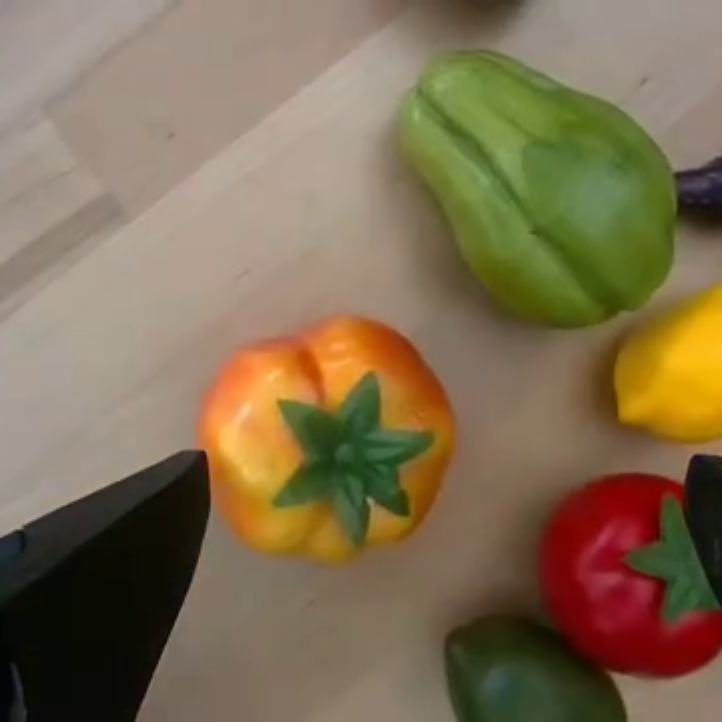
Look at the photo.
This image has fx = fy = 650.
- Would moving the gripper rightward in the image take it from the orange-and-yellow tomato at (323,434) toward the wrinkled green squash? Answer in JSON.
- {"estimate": "yes"}
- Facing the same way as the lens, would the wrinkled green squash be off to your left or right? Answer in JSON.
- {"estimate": "right"}
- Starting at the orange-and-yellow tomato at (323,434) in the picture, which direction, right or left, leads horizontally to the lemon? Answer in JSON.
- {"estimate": "right"}
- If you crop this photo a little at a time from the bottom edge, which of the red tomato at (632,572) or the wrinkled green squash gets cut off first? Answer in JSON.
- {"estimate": "the red tomato"}
